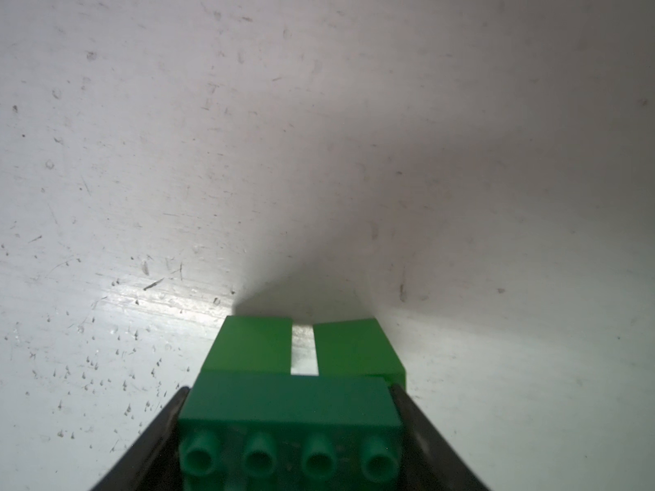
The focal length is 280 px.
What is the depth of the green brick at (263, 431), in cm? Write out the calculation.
Real span: about 5.8 cm
Edge pixels: (179, 431), (401, 431)
Apparent span = 401 - 179 = 222 px
Depth = focal length * real span / apparent span = 280 * 5.8 / 222 = 7.3 cm
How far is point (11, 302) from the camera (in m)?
0.14
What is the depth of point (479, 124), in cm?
11.8
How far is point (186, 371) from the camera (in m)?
0.14
